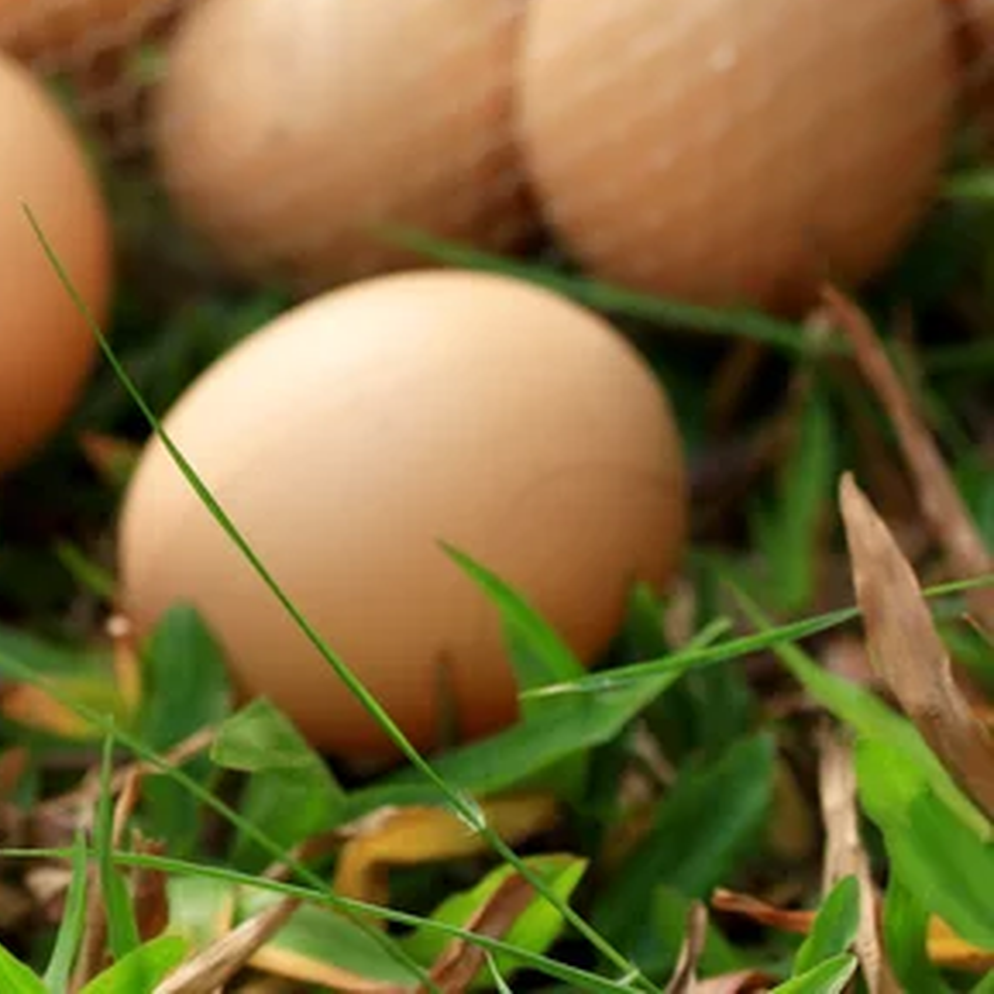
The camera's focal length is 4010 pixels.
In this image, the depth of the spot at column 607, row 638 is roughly 0.406 metres.
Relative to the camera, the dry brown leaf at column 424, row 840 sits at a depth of 0.381 metres.
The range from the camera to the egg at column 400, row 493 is 0.393 metres.
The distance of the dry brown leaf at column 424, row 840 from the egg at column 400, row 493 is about 0.034 metres.
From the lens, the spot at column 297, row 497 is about 0.393 metres away.
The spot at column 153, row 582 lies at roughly 0.406 metres from the camera.
